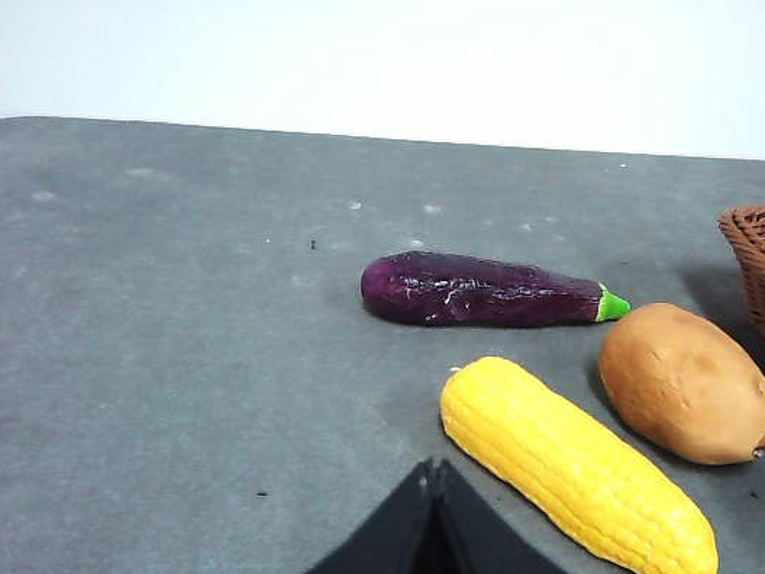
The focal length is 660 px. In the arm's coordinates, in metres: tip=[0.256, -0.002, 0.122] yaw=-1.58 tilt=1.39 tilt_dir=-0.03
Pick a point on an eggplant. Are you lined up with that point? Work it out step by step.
Eggplant: pixel (425, 289)
Spot straight below the gripper: below the picture
Gap right in the picture ≈ 0.003 m
Gap up in the picture ≈ 0.245 m
Picture right, in the arm's axes = (cos(yaw), sin(yaw)) = (cos(-1.58), sin(-1.58)) = (-0.009, -1.000)
Picture up, in the arm's axes = (-sin(yaw), cos(yaw)) = (1.000, -0.009)
Move = gap right × picture right + gap up × picture up = 0.003 × (-0.009, -1.000) + 0.245 × (1.000, -0.009) = (0.245, -0.005) m
Goal = tip + move = (0.256, -0.002) + (0.245, -0.005) = (0.501, -0.007) m
Length of the move = √(0.245² + (-0.005)²) = 0.245 m
Lined up (within 0.02 m)? 0.245 ≥ 0.02, so no
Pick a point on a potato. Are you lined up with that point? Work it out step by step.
Potato: pixel (681, 383)
Spot straight below the gripper: below the picture
Gap right in the picture ≈ 0.117 m
Gap up in the picture ≈ 0.142 m
Picture right, in the arm's axes = (cos(yaw), sin(yaw)) = (cos(-1.58), sin(-1.58)) = (-0.009, -1.000)
Picture up, in the arm's axes = (-sin(yaw), cos(yaw)) = (1.000, -0.009)
Move = gap right × picture right + gap up × picture up = 0.117 × (-0.009, -1.000) + 0.142 × (1.000, -0.009) = (0.141, -0.118) m
Goal = tip + move = (0.256, -0.002) + (0.141, -0.118) = (0.397, -0.120) m
Length of the move = √(0.141² + (-0.118)²) = 0.184 m
Lined up (within 0.02 m)? 0.184 ≥ 0.02, so no
